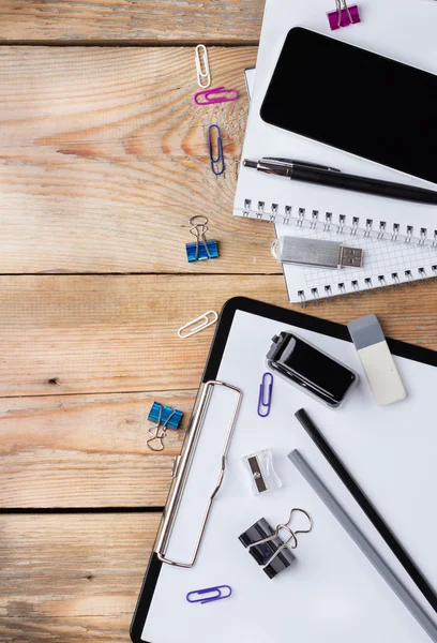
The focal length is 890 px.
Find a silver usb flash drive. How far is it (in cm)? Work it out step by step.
Location: (316, 253)
Opposite edges: (272, 248), (362, 258)
Apparent size = sqrt((362 - 272)^2 + (258 - 248)^2) = 91 px
Actual size ≈ 5.7 cm
Depth = focal length * actual size / apparent size = 890 * 5.7 / 91 = 55.7 cm
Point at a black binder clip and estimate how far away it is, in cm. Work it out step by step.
Location: (273, 543)
Opposite edges: (253, 556), (311, 519)
Apparent size = sqrt((311 - 253)^2 + (556 - 519)^2) = 69 px
Actual size ≈ 4.3 cm
Depth = focal length * actual size / apparent size = 890 * 4.3 / 69 = 55.5 cm
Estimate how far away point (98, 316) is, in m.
0.570
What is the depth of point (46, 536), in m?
0.571
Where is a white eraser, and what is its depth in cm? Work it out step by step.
Location: (376, 360)
Opposite edges: (360, 317), (392, 403)
Apparent size = sqrt((392 - 360)^2 + (403 - 317)^2) = 92 px
Actual size ≈ 5.7 cm
Depth = focal length * actual size / apparent size = 890 * 5.7 / 92 = 55.1 cm
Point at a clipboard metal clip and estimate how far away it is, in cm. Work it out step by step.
Location: (185, 472)
Opposite edges: (168, 564), (222, 382)
Apparent size = sqrt((222 - 168)^2 + (564 - 382)^2) = 190 px
Actual size ≈ 11.9 cm
Depth = focal length * actual size / apparent size = 890 * 11.9 / 190 = 55.7 cm
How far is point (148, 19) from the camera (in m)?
0.569
